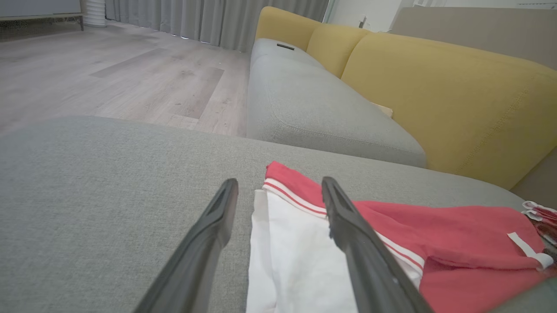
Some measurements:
Input: Estimate the distance that separates pixel (x=55, y=174) and pixel (x=404, y=70). Report lengths in centimetres. Answer in JSON.
Output: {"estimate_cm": 116.0}
Input: Estimate the distance that separates pixel (x=248, y=41) and pixel (x=200, y=49). Report lengths in centimetres. Answer in JSON.
Output: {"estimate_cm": 86.7}
Input: Estimate the distance that separates pixel (x=146, y=115) and pixel (x=397, y=233). Report lengths in centimetres. Answer in JSON.
Output: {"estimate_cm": 118.3}
Input: How far away from the viewer does pixel (x=404, y=70) sit (centimetres)? Answer in JSON.
Output: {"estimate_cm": 93.4}
Input: What's the range from the camera to pixel (x=397, y=233) (centimetres)? Answer in JSON.
Output: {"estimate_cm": 20.9}
Input: depth of pixel (x=200, y=49)
Report lengths in centimetres. Answer in JSON.
Output: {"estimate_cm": 268.2}
Input: Find the distance between pixel (x=55, y=174) and the camera. Report lengths in centimetres. Answer in JSON.
Output: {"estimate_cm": 20.5}
Input: How much more remote from the camera is pixel (x=146, y=115) than pixel (x=409, y=196) (centimetres)? Answer in JSON.
Output: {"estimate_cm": 71.7}
